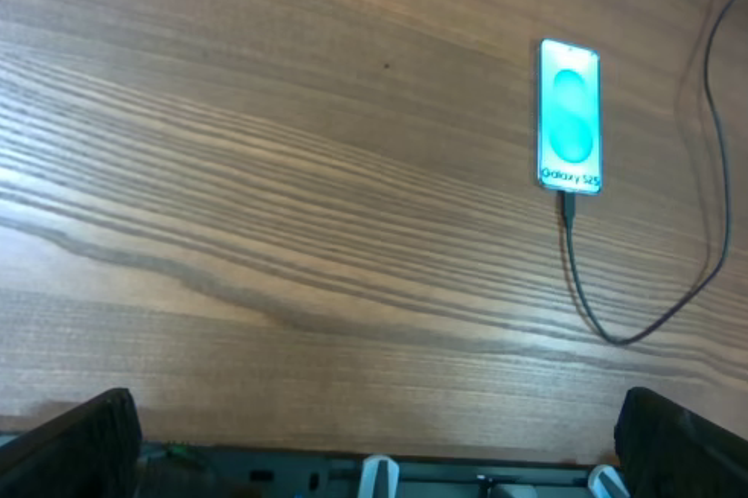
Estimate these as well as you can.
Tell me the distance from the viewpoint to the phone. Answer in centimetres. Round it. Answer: About 46 cm.
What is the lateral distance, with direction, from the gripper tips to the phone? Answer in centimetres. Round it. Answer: 17 cm to the right.
